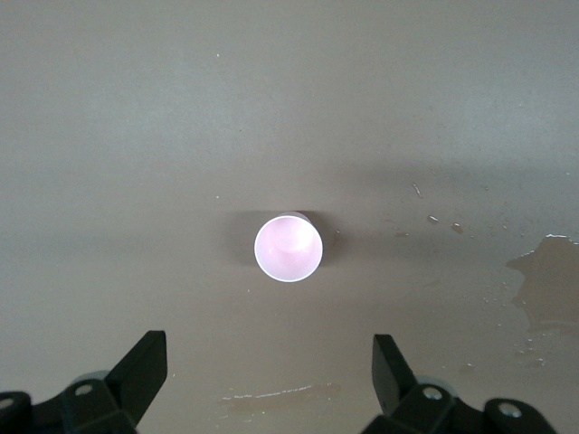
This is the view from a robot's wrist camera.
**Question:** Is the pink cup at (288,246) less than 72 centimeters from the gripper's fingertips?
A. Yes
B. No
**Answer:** A

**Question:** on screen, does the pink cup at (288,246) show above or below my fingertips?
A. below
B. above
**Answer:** B

